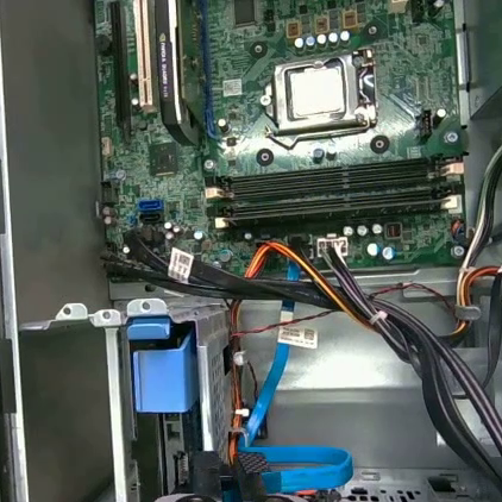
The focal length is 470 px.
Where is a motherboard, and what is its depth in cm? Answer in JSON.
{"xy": [296, 121], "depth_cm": 31.6}
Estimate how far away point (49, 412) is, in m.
0.262
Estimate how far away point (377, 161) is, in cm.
30.9
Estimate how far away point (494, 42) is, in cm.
26.8
